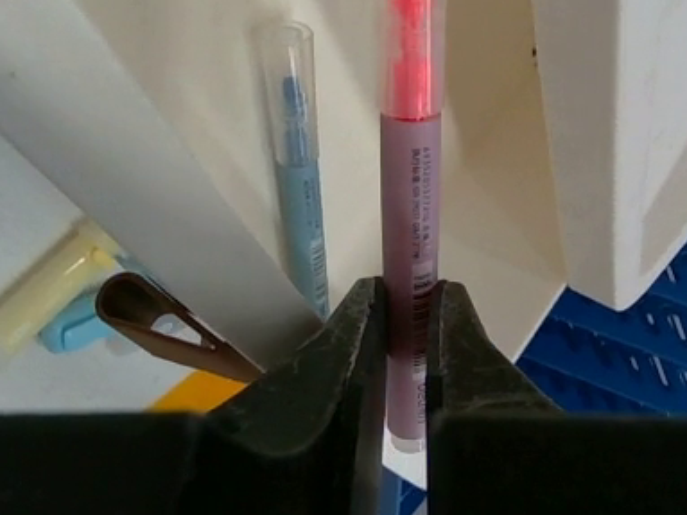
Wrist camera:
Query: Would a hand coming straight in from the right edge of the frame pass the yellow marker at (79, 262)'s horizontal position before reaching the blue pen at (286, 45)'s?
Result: no
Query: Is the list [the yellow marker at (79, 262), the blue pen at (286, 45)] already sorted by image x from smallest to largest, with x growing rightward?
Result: yes
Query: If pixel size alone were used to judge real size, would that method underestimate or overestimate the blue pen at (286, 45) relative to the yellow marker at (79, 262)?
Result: overestimate
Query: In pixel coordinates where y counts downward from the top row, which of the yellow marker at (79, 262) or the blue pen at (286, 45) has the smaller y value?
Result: the blue pen
